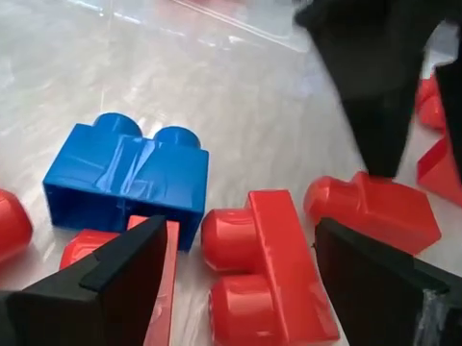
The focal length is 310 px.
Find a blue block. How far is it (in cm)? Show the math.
Position in the image: (123, 174)
Edges: (53, 163), (205, 192)
Apparent size = √((205 − 53)² + (192 − 163)²) = 155 px
Actual size ≈ 6.0 cm
Distance = focal length × actual size / apparent size = 310 × 6.0 / 155 = 12.0 cm
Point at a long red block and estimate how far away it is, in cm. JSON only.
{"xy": [382, 208], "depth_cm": 14.7}
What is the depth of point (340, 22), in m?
0.129
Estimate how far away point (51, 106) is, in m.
0.188
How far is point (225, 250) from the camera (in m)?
0.121
